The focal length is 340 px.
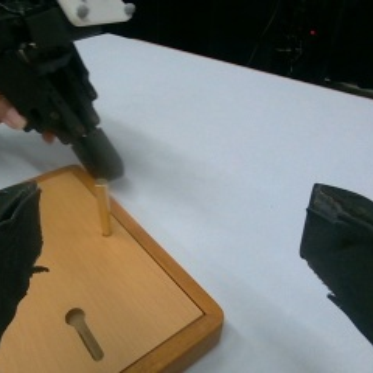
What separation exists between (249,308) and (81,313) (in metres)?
0.09

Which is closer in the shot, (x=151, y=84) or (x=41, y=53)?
(x=41, y=53)

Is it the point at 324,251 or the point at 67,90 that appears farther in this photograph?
the point at 67,90

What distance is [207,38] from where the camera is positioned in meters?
1.91

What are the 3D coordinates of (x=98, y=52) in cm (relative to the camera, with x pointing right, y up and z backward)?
(-15.9, 24.4, -59.5)

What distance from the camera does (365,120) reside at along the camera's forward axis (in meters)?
0.40

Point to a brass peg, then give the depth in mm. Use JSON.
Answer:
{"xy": [103, 207], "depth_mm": 215}

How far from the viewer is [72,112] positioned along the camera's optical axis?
22.8 cm

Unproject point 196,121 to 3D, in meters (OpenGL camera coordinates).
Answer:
(0.010, 0.072, -0.382)

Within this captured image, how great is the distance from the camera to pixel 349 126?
1.260ft

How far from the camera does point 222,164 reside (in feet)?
1.03

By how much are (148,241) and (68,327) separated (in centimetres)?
7.1

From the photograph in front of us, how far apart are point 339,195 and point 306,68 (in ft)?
7.06

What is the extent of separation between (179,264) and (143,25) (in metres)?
1.77

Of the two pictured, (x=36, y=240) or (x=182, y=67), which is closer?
(x=36, y=240)

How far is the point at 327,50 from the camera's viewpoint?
6.292ft

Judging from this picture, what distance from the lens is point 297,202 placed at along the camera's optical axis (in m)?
0.28

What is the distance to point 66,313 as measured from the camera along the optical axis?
176mm
